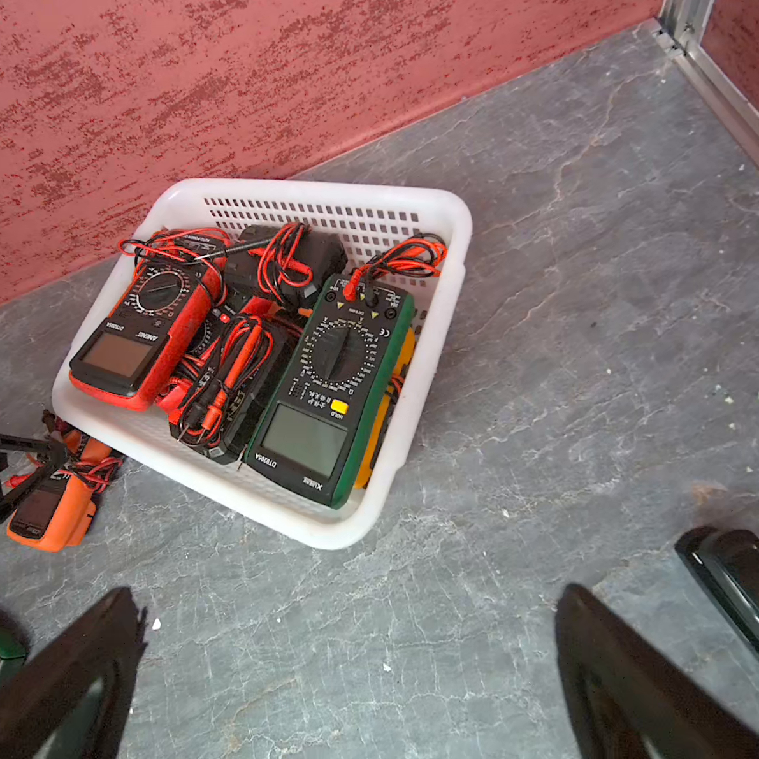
Someone wants to drag the black stapler near x=749, y=585 to the green multimeter near x=311, y=441. Do they drag it right or left in the picture?
Left.

To close up the space between the gripper and the red multimeter near x=124, y=364, which way should the gripper move sideways?
Left.

Is the basket near x=375, y=215 located right of the jaws in this frame?
Yes.

Where is the basket near x=375, y=215 vertically in the frame compared to the black stapler near x=749, y=585, up or down?
Up.

The green multimeter near x=311, y=441 remains still. In the picture, must the basket near x=375, y=215 travel down or up to get to it?
Down.

Would a robot that picked up the black stapler near x=749, y=585 and carried it to the basket near x=375, y=215 need to move it farther from the camera or closer to the camera?
Farther.

Which is true of the black stapler near x=749, y=585 compared with the red multimeter near x=124, y=364: it is farther from the camera, or it is closer to the camera?
Closer.

